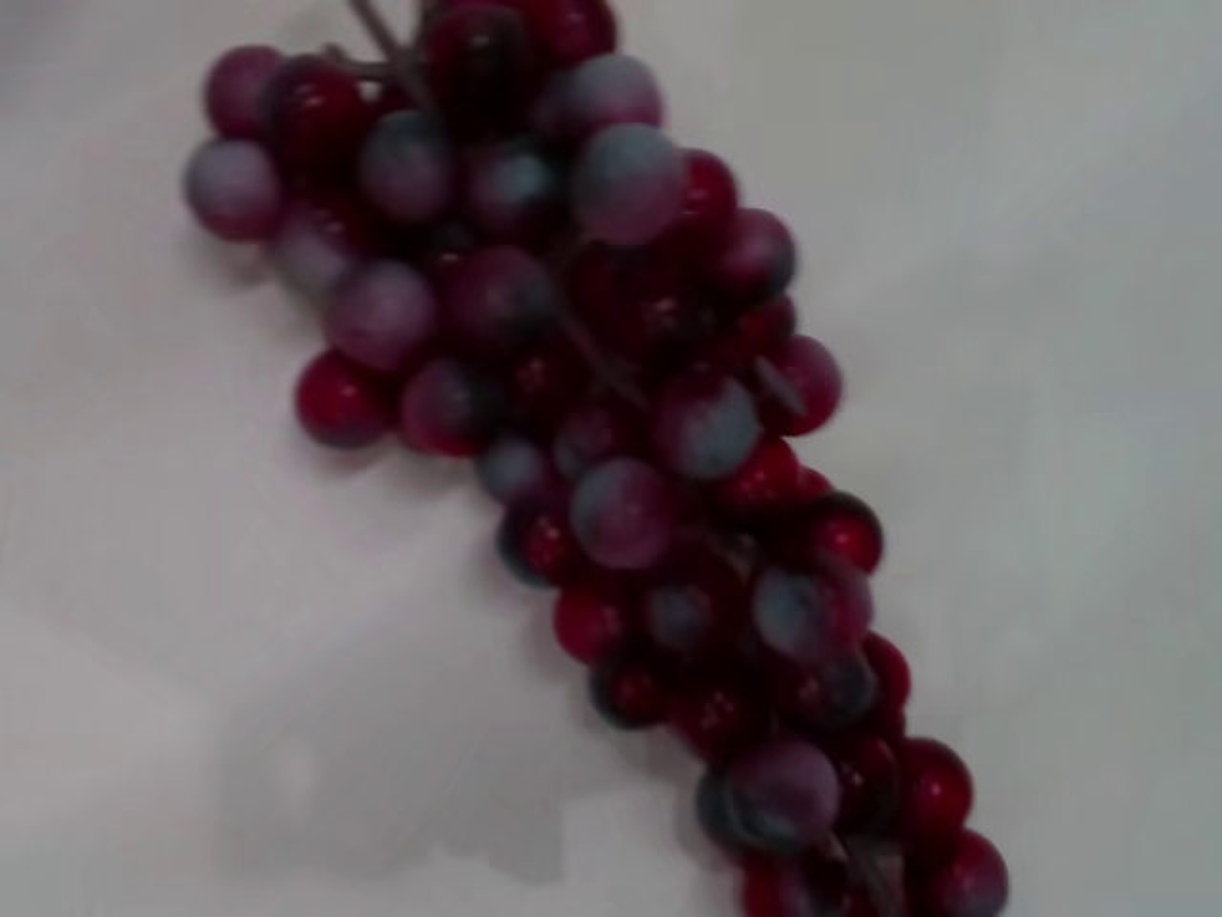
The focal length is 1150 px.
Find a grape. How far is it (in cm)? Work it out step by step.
Pixel: (231, 182)
Edges: (234, 140), (234, 241)
Size in the image = 241 − 140 = 101 px
Actual size ≈ 1.7 cm
Depth = focal length × actual size / size in the image = 1150 × 1.7 / 101 = 19.4 cm
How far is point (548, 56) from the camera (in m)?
0.200
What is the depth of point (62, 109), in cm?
21.4
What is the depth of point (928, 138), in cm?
25.5
